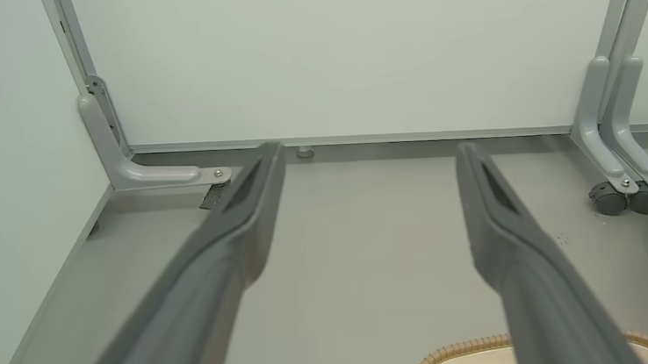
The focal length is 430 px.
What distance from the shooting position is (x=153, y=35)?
75.9cm

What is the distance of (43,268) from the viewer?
616mm

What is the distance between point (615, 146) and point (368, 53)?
21.09 inches

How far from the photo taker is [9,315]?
54.6 cm

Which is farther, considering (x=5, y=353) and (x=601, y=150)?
(x=601, y=150)

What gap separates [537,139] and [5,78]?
98.7cm

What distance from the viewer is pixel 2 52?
0.54 m

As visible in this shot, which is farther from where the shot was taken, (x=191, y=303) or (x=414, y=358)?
(x=414, y=358)

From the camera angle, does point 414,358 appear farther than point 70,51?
No

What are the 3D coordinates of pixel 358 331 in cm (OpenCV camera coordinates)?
(5.2, 21.4, 63.7)

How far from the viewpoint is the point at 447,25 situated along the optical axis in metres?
0.74

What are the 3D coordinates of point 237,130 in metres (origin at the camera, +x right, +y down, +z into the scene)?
(-0.173, -0.106, 0.880)

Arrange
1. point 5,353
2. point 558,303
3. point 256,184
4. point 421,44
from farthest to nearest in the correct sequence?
1. point 421,44
2. point 5,353
3. point 256,184
4. point 558,303

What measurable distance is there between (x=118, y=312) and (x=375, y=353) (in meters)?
0.40

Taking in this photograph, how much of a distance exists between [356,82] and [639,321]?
1.950 ft

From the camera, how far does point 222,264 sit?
0.256 feet

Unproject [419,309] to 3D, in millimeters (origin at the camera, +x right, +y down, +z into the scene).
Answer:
(144, 189, 655)

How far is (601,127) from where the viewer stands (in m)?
0.85

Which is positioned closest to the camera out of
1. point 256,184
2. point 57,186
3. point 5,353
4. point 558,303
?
point 558,303

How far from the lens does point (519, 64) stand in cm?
77.9

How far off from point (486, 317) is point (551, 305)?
2.052 feet

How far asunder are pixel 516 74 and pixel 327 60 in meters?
0.37

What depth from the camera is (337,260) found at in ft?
2.43
